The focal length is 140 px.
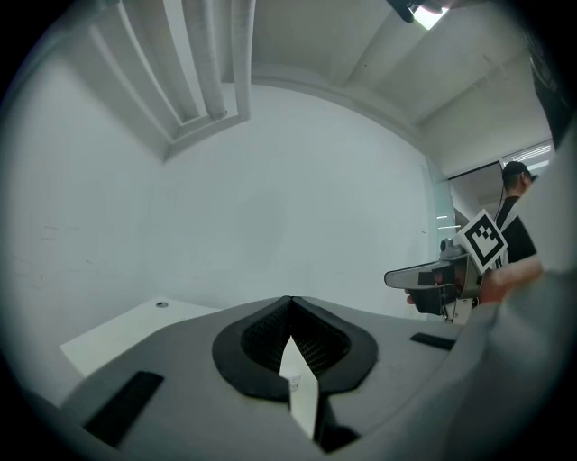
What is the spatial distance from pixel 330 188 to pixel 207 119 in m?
1.056

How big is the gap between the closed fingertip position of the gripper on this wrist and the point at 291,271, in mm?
684

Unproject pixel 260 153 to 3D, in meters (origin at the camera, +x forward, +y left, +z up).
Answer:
(0.805, 0.192, 0.500)

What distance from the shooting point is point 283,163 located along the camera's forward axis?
32.57 inches

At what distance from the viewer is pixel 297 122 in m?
0.887

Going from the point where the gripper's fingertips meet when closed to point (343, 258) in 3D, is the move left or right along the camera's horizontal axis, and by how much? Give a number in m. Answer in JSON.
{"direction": "right", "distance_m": 0.336}

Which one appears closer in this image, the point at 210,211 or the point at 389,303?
the point at 210,211

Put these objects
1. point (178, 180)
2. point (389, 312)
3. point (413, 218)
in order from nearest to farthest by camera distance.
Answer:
point (178, 180) < point (389, 312) < point (413, 218)

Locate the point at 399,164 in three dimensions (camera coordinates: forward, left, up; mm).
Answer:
(1075, -1112, 668)

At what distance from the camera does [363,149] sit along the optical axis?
982 millimetres

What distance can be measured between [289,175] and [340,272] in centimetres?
70.1

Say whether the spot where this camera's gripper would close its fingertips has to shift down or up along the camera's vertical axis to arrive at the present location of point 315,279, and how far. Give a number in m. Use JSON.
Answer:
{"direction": "down", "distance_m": 0.246}

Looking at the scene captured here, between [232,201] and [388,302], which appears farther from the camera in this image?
[388,302]

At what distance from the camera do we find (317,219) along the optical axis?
32.71 inches

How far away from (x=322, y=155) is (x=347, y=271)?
0.825 metres

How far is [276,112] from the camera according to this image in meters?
0.866

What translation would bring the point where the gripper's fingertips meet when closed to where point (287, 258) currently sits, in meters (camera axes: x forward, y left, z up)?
(0.661, 0.023, -0.112)

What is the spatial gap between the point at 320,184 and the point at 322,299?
74.1cm

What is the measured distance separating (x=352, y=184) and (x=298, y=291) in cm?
82.2

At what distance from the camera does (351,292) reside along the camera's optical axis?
0.824m

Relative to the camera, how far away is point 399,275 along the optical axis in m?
0.170

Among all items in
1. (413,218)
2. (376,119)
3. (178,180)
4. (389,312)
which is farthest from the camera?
(376,119)

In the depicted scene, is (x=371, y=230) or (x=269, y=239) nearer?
(x=269, y=239)

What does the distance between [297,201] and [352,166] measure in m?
0.553

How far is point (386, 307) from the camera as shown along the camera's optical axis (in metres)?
0.871

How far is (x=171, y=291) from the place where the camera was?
61.8 centimetres

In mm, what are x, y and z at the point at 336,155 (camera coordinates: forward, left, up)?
(914, -351, 562)
